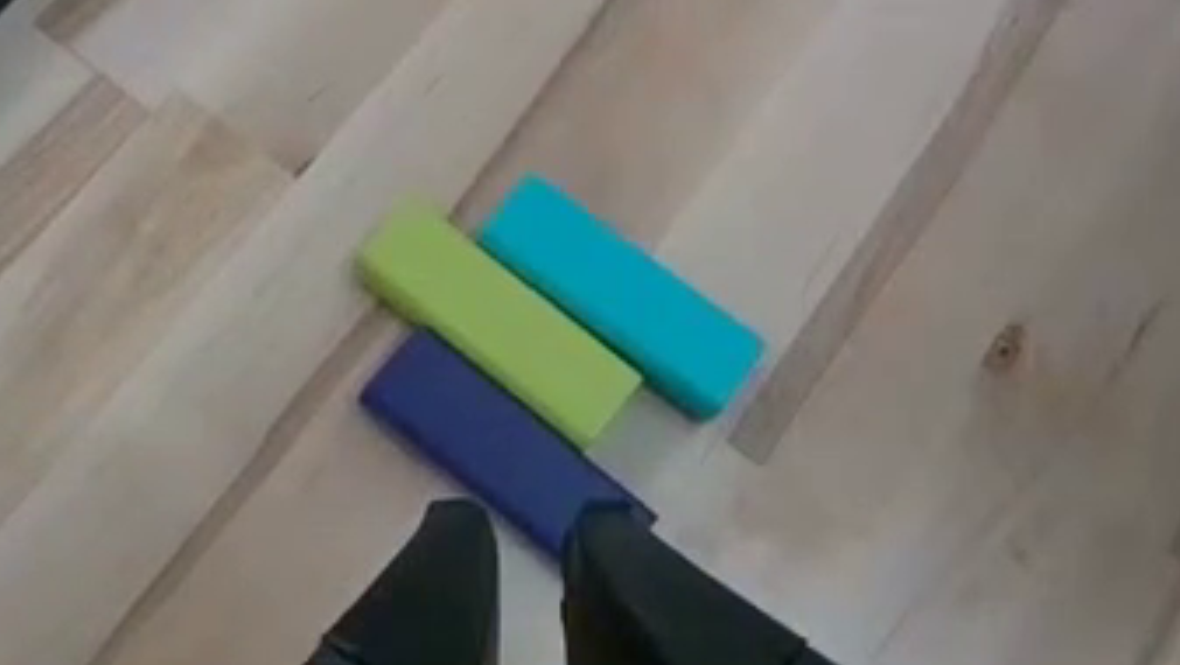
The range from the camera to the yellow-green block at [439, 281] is 287 millimeters.
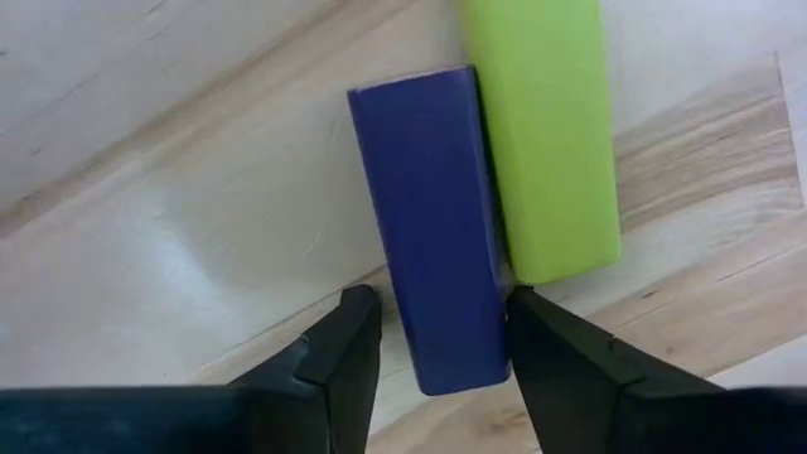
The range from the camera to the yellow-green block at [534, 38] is 72 millimeters.
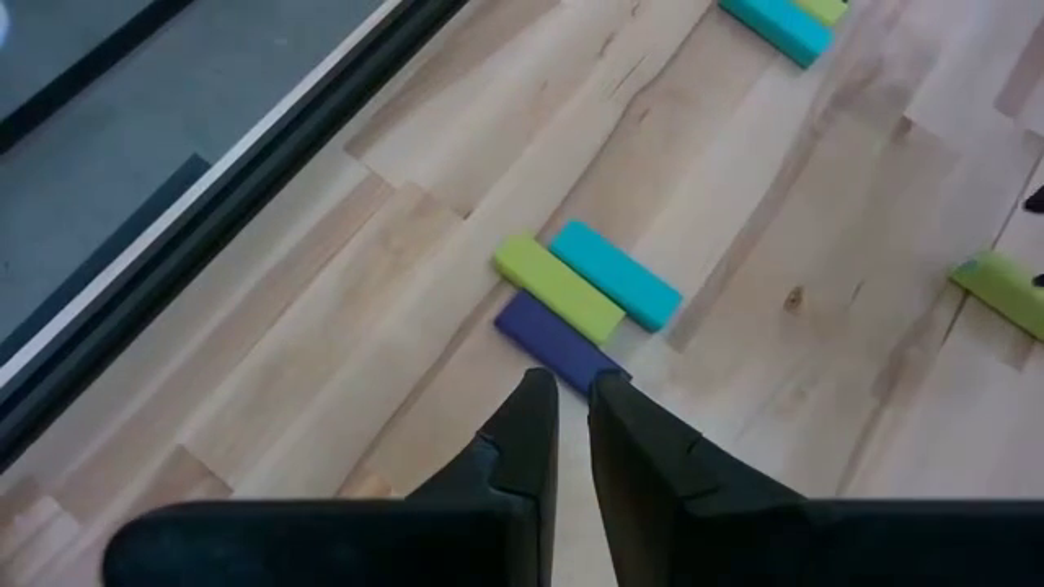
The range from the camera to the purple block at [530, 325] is 281 millimeters.
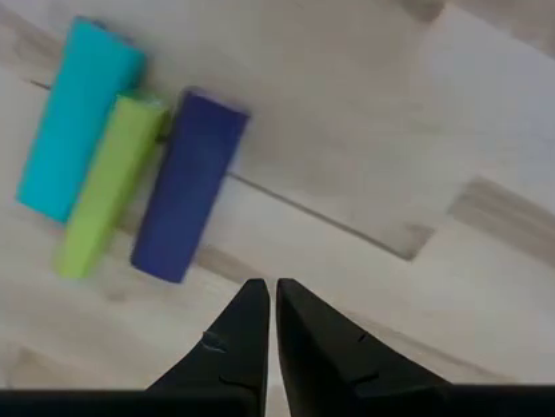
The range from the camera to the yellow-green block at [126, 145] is 151 millimeters.
